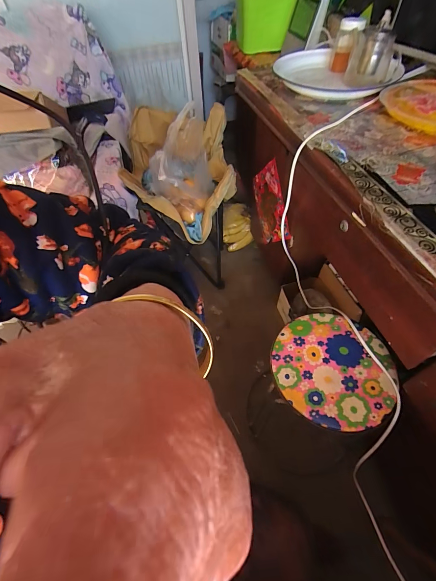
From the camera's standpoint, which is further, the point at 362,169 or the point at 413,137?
the point at 413,137

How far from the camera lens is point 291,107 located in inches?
30.56

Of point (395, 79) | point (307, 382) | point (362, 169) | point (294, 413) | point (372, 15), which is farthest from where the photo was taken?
point (372, 15)

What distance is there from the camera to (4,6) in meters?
0.96

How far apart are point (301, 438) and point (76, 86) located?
4.926 ft

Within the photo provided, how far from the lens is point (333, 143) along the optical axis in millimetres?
617

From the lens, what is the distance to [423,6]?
0.92 metres

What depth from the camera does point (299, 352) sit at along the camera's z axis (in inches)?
25.93

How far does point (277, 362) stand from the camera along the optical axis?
647mm

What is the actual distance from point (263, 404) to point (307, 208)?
2.130 feet

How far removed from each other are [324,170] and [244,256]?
0.85 metres

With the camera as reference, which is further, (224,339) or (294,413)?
(224,339)

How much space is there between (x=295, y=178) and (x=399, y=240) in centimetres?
32.3

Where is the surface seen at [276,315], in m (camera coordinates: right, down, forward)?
(0.239, 0.101, 1.163)

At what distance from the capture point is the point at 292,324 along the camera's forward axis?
70.9cm

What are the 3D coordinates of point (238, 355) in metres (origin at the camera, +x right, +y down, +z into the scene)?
(0.081, 0.262, 1.139)

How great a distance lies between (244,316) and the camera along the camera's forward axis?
1.22 m

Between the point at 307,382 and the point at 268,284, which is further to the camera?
the point at 268,284

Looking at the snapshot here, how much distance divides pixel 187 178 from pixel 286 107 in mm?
429

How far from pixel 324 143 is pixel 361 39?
0.42 m

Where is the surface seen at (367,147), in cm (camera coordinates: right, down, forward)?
(31.4, -30.1, 59.8)

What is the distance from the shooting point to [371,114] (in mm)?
717

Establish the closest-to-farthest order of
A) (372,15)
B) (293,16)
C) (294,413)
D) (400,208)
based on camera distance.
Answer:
(400,208) < (294,413) < (372,15) < (293,16)
